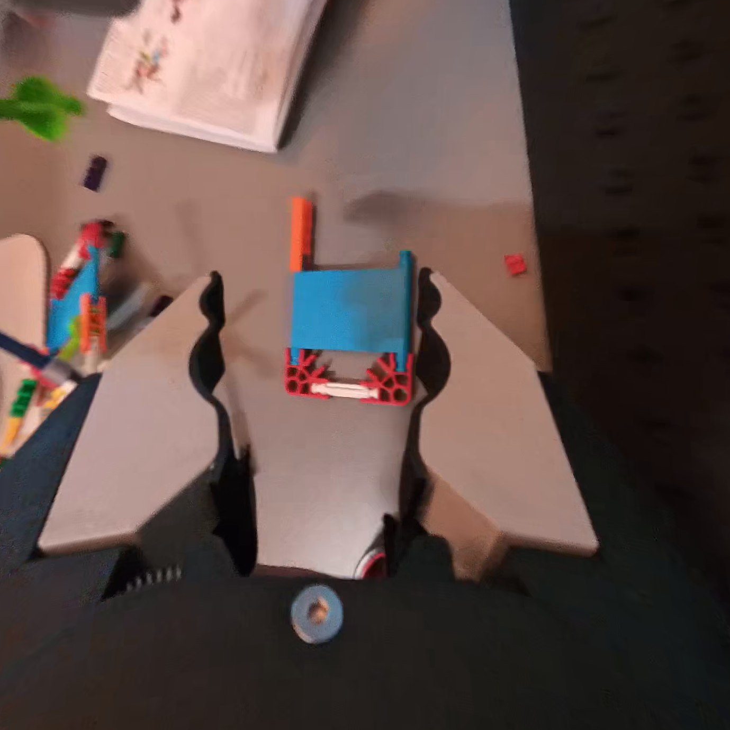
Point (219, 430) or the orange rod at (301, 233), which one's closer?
point (219, 430)
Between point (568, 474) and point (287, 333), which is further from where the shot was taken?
point (287, 333)
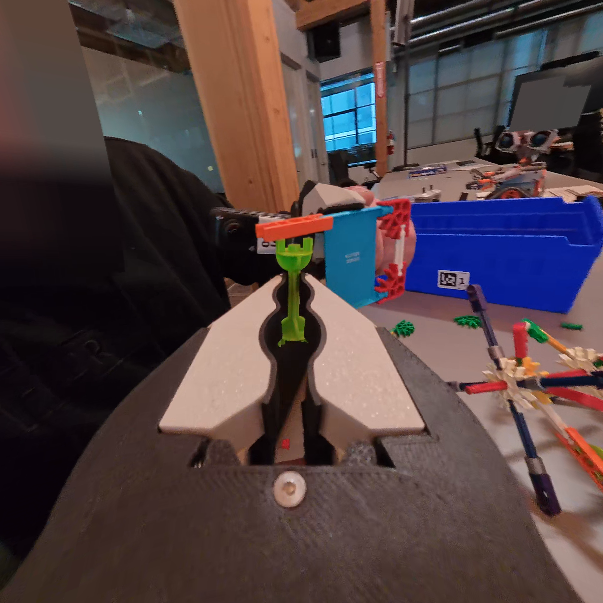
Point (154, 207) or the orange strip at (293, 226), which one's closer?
the orange strip at (293, 226)
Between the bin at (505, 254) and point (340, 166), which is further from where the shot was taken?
point (340, 166)
